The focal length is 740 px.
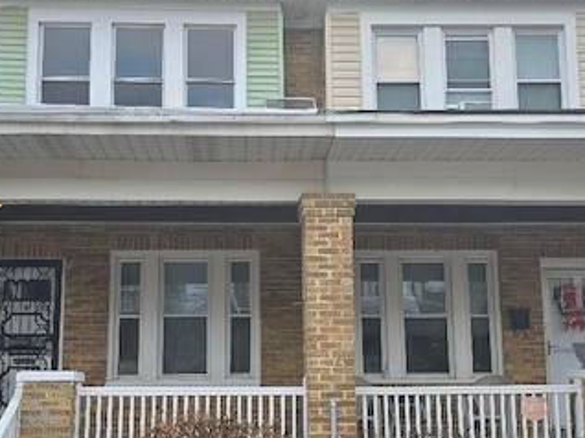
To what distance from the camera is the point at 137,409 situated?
327 inches

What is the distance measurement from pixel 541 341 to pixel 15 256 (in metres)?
7.14

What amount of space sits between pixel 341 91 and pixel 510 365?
428 cm

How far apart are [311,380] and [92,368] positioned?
3.66m

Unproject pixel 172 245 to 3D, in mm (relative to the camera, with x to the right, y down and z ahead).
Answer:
(-1598, 359, 9728)

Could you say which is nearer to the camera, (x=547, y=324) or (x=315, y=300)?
(x=315, y=300)

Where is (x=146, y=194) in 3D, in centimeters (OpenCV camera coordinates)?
(-148, -25, 747)

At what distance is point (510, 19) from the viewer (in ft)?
33.5

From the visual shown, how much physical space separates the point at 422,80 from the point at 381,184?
2.97 meters

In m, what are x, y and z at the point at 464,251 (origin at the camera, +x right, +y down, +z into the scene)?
(2.33, 0.45, 10.10)

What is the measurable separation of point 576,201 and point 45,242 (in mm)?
6558

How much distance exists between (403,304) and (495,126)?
144 inches

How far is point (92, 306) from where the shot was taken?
31.4 feet

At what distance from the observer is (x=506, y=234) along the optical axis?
10163 mm

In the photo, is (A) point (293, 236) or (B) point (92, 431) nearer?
(B) point (92, 431)

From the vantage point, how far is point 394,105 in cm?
999

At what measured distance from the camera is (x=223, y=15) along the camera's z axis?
1004cm

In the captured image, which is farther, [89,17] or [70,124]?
[89,17]

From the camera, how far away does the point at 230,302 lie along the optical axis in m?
9.79

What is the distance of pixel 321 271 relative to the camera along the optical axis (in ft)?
23.9

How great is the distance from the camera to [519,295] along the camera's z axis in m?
10.0
